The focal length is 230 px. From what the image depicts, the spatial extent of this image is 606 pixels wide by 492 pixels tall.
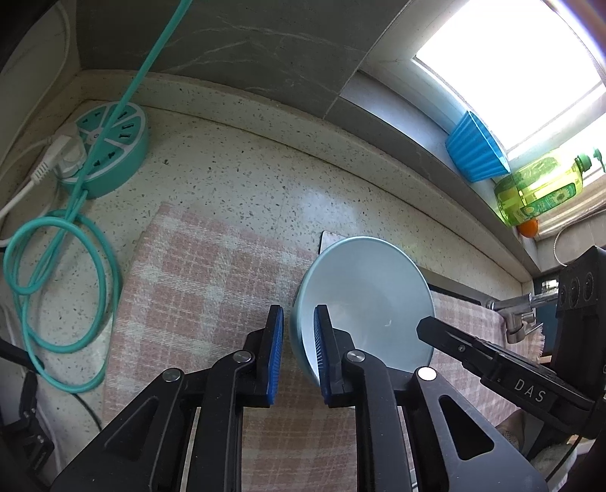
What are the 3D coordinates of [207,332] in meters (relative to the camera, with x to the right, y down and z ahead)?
(-0.061, 0.054, 0.141)

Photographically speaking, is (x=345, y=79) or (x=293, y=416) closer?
(x=293, y=416)

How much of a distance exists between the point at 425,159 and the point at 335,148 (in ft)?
0.389

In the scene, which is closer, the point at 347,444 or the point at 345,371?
the point at 345,371

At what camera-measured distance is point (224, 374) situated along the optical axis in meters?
0.067

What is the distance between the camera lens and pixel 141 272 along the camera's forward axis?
13.0cm

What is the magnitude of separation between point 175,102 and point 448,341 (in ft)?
1.130

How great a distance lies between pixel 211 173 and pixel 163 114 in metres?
0.114

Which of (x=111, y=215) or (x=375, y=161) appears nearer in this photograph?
(x=111, y=215)

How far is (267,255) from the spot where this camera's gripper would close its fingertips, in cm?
6.1

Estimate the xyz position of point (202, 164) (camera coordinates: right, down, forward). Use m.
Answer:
(-0.099, -0.089, 0.211)

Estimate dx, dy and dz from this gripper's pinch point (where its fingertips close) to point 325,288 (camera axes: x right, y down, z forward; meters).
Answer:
(0.017, -0.011, 0.016)

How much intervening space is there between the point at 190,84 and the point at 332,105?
0.516ft

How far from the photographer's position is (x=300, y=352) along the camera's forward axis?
4.30 inches

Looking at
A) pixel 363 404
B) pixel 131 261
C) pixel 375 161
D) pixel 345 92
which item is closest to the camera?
pixel 363 404

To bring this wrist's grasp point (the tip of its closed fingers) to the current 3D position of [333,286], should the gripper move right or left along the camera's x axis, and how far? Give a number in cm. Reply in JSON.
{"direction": "right", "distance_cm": 2.3}

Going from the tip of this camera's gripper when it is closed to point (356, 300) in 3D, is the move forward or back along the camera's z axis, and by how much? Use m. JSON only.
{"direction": "forward", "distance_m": 0.031}

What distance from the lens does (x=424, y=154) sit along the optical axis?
0.791ft

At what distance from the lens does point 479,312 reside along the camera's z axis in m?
0.276

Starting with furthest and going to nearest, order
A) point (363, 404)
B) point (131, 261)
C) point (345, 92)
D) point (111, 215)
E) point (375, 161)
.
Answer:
point (375, 161), point (345, 92), point (111, 215), point (131, 261), point (363, 404)

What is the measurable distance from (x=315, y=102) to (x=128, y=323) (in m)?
0.258

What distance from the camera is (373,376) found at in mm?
66

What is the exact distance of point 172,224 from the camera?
0.151 meters

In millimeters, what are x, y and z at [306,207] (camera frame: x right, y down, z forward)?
(8, -46, 242)

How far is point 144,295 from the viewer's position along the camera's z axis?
0.417 ft

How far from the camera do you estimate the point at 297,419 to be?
14.3 cm

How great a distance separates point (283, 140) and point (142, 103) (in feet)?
0.632
